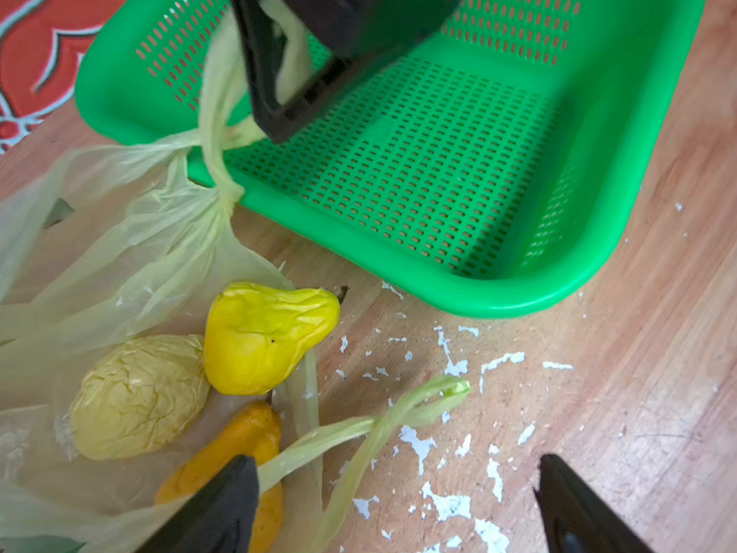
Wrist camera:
The Euclidean distance from the gripper fingertips to the bright yellow pear is fourteen centimetres.
